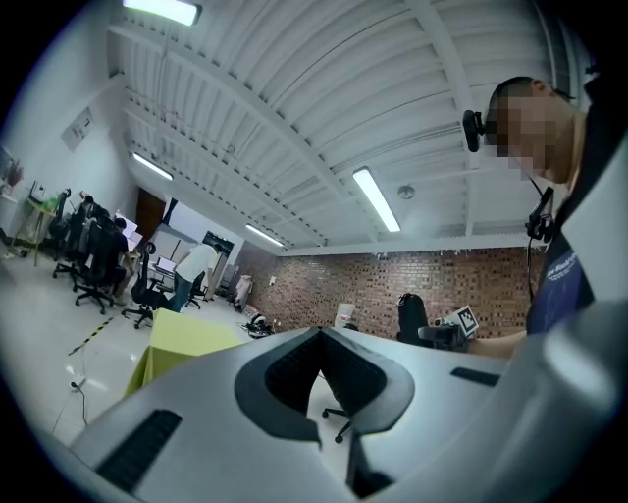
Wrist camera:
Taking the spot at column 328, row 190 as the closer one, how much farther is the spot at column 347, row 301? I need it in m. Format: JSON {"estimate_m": 0.46}
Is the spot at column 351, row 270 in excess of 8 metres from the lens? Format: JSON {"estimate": false}
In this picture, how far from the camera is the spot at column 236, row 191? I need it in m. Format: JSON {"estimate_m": 3.03}
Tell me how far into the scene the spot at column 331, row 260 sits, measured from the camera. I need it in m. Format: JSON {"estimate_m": 3.61}
